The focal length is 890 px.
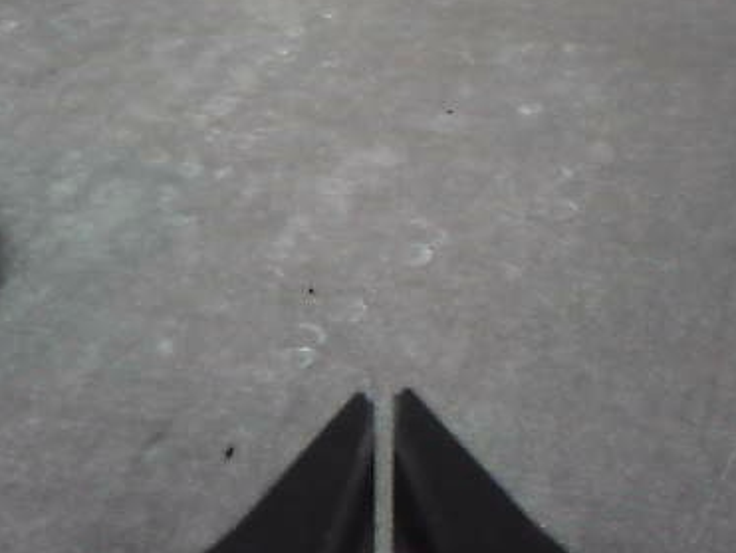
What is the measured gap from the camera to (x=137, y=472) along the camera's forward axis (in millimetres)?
268

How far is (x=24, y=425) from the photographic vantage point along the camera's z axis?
285mm

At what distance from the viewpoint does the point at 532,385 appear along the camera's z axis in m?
0.30

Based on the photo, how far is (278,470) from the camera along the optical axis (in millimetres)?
265

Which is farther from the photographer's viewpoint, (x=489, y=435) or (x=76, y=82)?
(x=76, y=82)

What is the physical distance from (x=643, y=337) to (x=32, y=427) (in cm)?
20.4

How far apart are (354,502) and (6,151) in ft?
1.26

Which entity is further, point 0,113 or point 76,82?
point 76,82

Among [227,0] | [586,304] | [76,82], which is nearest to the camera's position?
[586,304]

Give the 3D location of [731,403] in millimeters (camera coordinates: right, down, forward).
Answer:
(116, 40, 289)

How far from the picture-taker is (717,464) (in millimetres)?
270

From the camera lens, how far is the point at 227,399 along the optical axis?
0.946 feet

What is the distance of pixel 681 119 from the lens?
1.451 feet

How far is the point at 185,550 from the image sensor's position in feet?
0.81

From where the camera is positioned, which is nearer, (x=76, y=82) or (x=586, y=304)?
(x=586, y=304)

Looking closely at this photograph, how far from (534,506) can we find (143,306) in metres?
0.16

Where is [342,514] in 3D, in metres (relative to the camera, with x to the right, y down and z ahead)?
(-0.003, 0.023, 0.091)

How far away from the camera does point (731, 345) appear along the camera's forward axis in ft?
1.02

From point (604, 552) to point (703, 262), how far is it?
0.478 feet

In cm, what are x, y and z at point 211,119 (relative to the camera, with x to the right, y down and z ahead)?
(-8.0, -8.0, 45.0)

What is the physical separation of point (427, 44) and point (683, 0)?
183mm

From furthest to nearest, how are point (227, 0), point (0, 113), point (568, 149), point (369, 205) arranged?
1. point (227, 0)
2. point (0, 113)
3. point (568, 149)
4. point (369, 205)

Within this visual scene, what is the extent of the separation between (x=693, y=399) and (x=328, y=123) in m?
0.23
